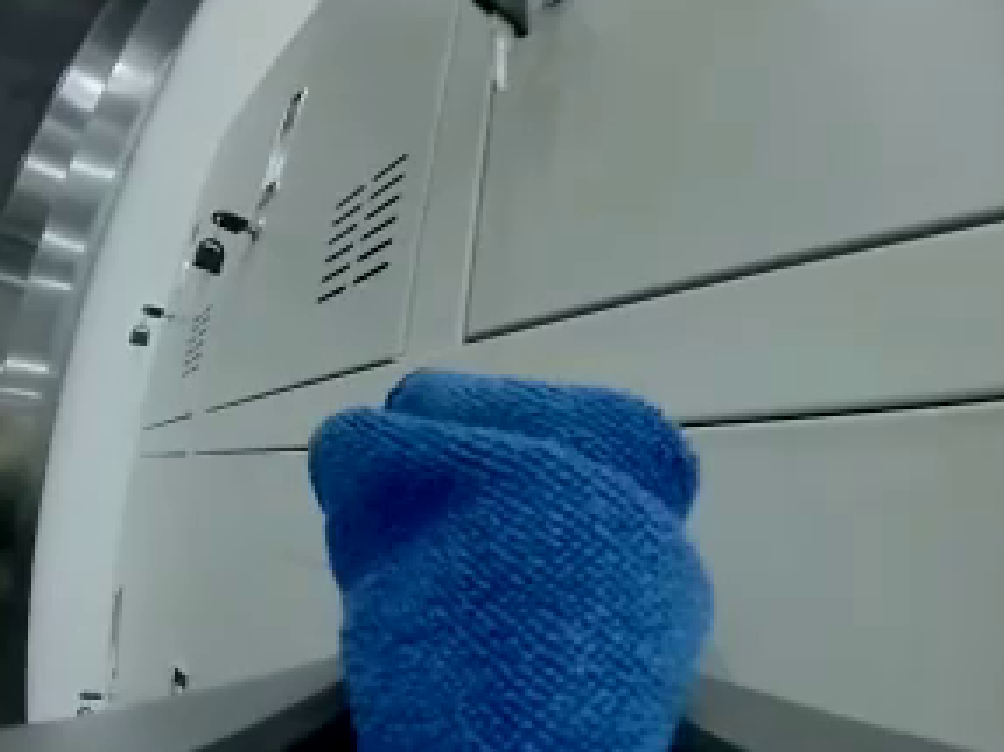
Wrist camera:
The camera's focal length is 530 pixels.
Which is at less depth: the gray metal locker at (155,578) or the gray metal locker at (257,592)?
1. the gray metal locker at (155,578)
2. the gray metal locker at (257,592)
2.
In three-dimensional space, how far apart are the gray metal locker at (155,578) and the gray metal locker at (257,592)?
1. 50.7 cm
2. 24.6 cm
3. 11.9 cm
2.
